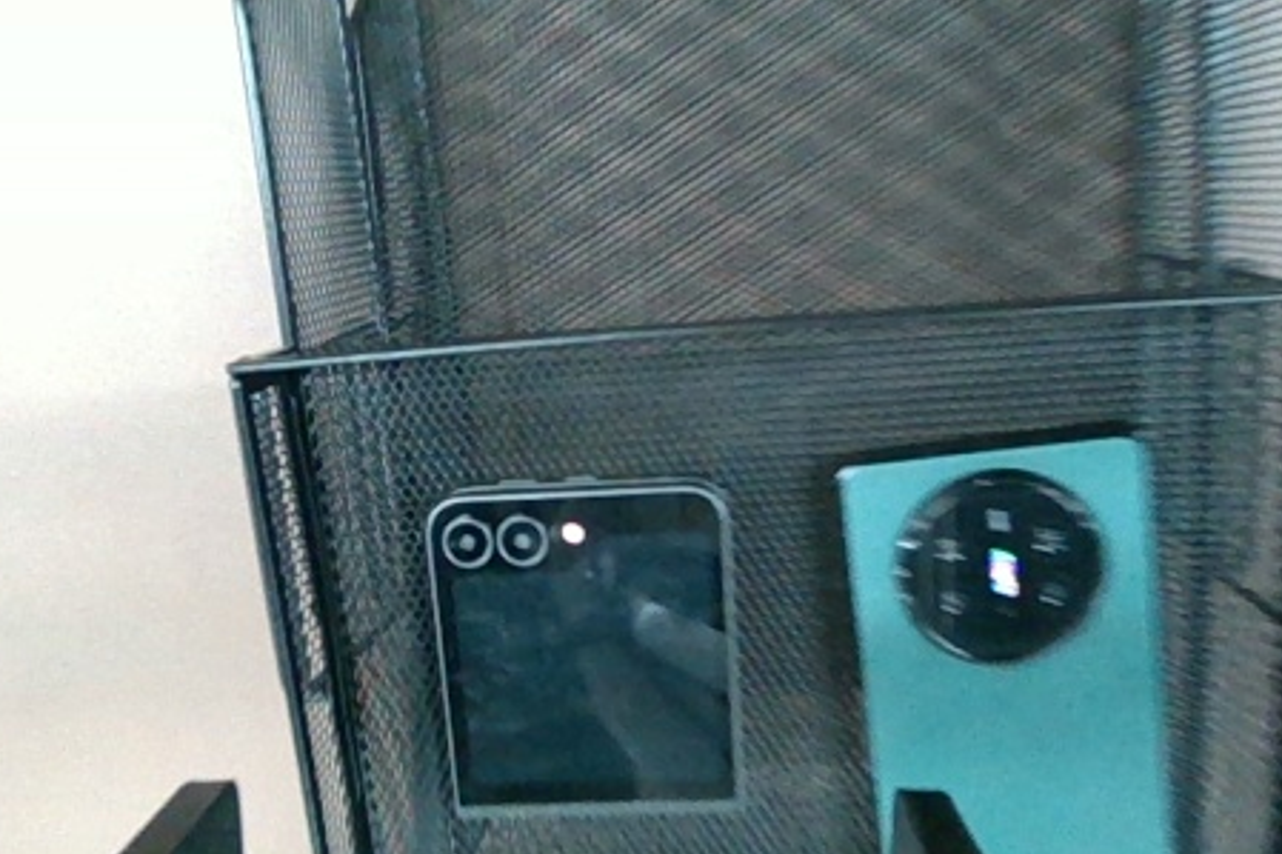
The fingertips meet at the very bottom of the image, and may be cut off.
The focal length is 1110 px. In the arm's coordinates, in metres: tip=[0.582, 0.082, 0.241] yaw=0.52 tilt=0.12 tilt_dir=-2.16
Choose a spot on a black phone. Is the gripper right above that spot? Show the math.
Black phone: at (586, 646)
Where the gripper would land: (646, 593)
Error right in the image ≈ -0.015 m
Error up in the image ≈ -0.014 m
Image right, in the arm's axes = (cos(yaw), sin(yaw)) = (cos(0.52), sin(0.52)) = (0.868, 0.497)
Image up, in the arm's axes = (-sin(yaw), cos(yaw)) = (-0.497, 0.868)
Move = error right * image right + error up * image up = -0.015 * (0.868, 0.497) + (-0.014) * (-0.497, 0.868) = (-0.006, -0.020) m
Target = tip + move = (0.582, 0.082) + (-0.006, -0.020) = (0.576, 0.062) m
Distance to move = sqrt((-0.006)^2 + (-0.020)^2) = 0.021 m
Lined up (within 0.02 m)? 0.021 >= 0.02, so no
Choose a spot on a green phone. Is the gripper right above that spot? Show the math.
Green phone: at (1026, 698)
Where the gripper would land: (646, 593)
Error right in the image ≈ 0.088 m
Error up in the image ≈ -0.022 m
Image right, in the arm's axes = (cos(yaw), sin(yaw)) = (cos(0.52), sin(0.52)) = (0.868, 0.497)
Image up, in the arm's axes = (-sin(yaw), cos(yaw)) = (-0.497, 0.868)
Move = error right * image right + error up * image up = 0.088 * (0.868, 0.497) + (-0.022) * (-0.497, 0.868) = (0.087, 0.025) m
Target = tip + move = (0.582, 0.082) + (0.087, 0.025) = (0.669, 0.107) m
Distance to move = sqrt(0.087^2 + 0.025^2) = 0.091 m
Lined up (within 0.02 m)? 0.091 >= 0.02, so no
